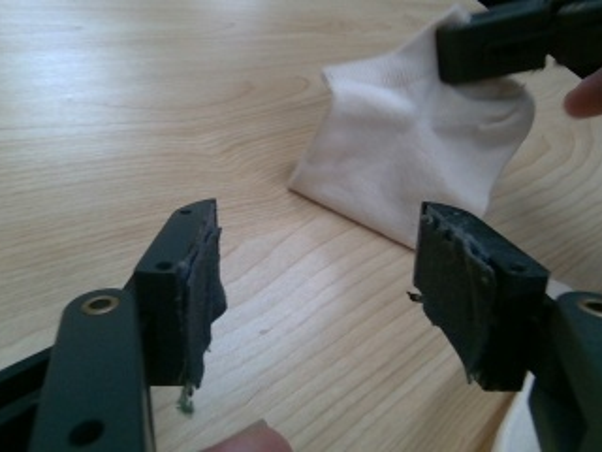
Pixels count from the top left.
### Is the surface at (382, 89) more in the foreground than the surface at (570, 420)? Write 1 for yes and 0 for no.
0

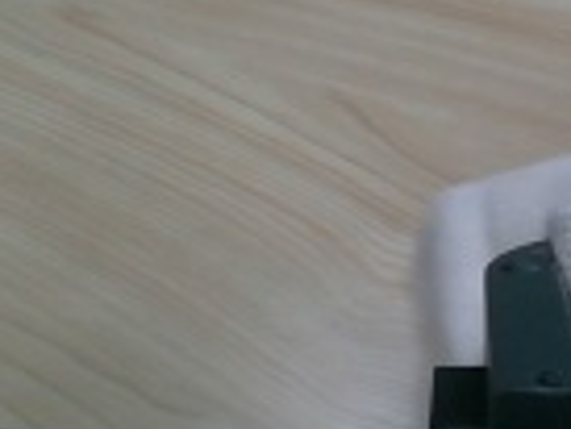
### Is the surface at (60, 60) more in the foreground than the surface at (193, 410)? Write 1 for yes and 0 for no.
0

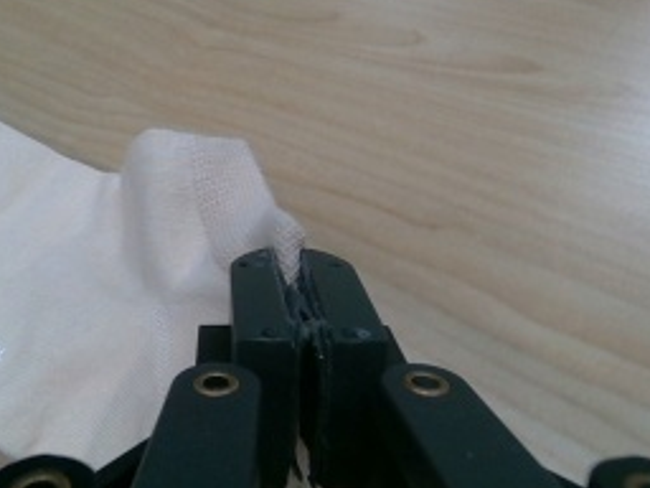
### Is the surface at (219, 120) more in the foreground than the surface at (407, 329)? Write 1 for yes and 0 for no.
0

